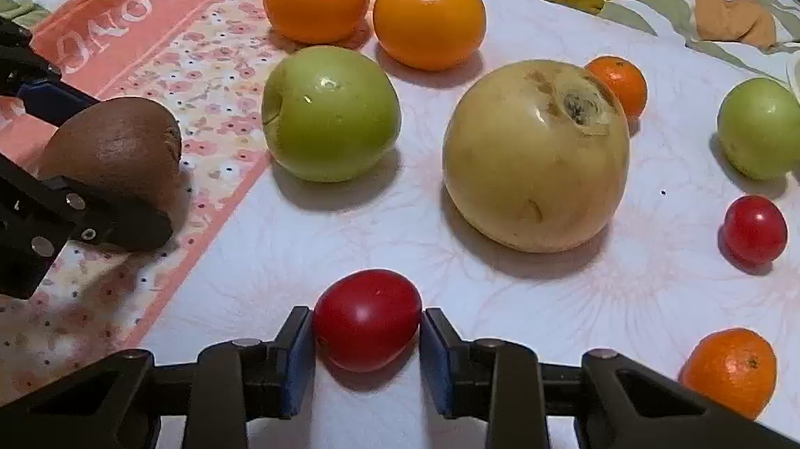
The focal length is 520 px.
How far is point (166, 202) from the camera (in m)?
0.19
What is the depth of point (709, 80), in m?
0.28
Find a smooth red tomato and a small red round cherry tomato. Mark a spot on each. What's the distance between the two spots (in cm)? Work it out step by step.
Smooth red tomato: pixel (365, 320), depth ~ 13.4 cm
Small red round cherry tomato: pixel (756, 235), depth ~ 17.5 cm
Offset across the image ~ 16.9 cm
Depth offset = 17.5 - 13.4 = 4.1 cm
Total distance = sqrt(offset across the image**2 + depth offset**2) = sqrt(16.9**2 + 4.1**2) = 17.4 cm
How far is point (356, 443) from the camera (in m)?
0.15
